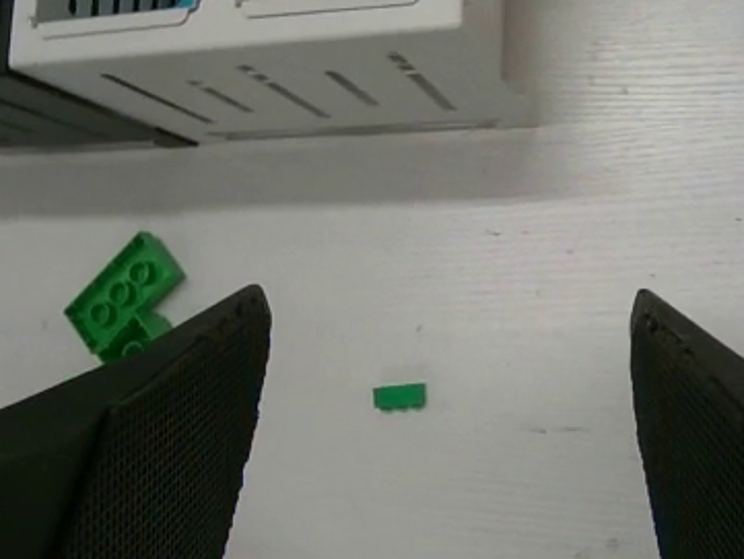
Reading the picture like a line of English text, which of the small green brick seen at column 390, row 397 or the green lego seen at column 143, row 273 would you reach first?
The green lego
After turning the image a quarter turn counterclockwise, would the small green brick seen at column 390, row 397 sit below or above the green lego seen at column 143, row 273?
Above
If a waterline drawn on the image rose steadily from its bottom edge, which of the small green brick seen at column 390, row 397 or the green lego seen at column 143, row 273 would it reach last?
The green lego
